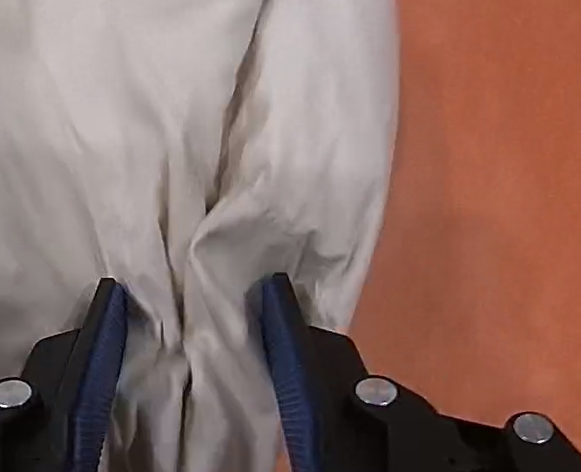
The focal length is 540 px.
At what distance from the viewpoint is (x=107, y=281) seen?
4.42 inches

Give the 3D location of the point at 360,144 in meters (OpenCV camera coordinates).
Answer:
(0.019, -0.024, 0.140)

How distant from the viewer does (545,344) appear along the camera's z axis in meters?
0.205

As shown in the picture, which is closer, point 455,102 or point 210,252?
point 210,252

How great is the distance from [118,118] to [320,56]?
0.186 feet

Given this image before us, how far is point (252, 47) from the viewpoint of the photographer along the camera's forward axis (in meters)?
0.137

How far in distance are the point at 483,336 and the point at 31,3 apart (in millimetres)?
201

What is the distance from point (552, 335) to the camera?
8.15 inches

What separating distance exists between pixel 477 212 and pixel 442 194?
18 millimetres

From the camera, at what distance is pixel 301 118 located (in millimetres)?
134

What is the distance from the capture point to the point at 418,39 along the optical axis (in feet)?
0.887

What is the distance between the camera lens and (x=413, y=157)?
0.776ft

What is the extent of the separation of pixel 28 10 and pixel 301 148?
91 mm

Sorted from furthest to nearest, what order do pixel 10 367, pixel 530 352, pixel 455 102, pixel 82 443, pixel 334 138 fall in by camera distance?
pixel 455 102 → pixel 530 352 → pixel 334 138 → pixel 10 367 → pixel 82 443

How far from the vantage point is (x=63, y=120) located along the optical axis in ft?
0.425

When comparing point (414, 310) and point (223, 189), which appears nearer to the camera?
point (223, 189)

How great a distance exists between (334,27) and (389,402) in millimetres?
105

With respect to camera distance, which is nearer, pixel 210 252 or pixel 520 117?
pixel 210 252

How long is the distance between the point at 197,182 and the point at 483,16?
24.2cm

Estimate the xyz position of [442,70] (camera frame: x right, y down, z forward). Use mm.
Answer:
(81, -82, 261)

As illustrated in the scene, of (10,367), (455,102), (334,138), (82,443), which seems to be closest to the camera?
(82,443)

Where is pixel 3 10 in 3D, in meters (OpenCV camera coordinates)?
(-0.084, -0.066, 0.132)

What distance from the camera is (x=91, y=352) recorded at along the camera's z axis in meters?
0.089
